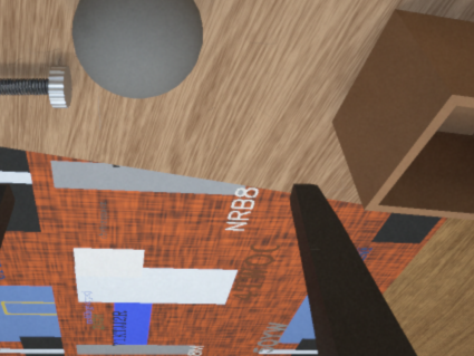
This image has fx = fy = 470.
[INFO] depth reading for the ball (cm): 19
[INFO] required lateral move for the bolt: left
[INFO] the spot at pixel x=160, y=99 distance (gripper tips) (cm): 14
